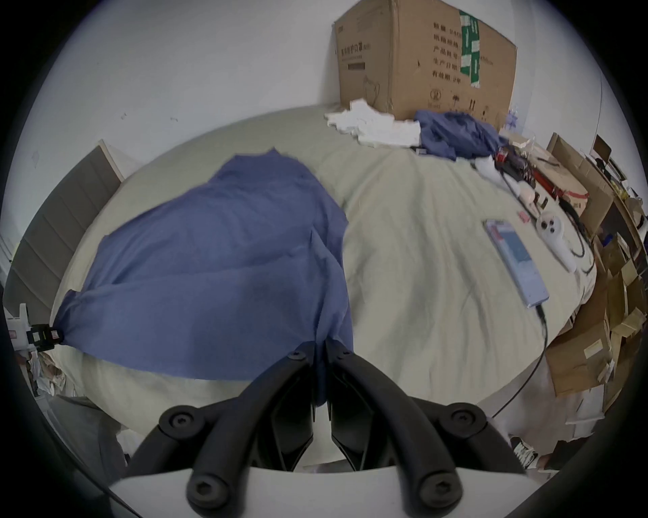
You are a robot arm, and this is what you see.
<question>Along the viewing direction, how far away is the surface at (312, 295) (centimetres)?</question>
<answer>17.8 cm</answer>
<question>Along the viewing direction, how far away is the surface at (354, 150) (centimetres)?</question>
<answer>37.0 cm</answer>
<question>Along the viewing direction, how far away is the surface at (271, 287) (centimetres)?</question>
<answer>18.5 cm</answer>
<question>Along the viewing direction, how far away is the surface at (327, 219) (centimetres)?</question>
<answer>23.7 cm</answer>
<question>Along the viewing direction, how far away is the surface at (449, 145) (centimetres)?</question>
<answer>36.3 cm</answer>
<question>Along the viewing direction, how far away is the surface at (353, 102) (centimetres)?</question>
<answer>48.1 cm</answer>
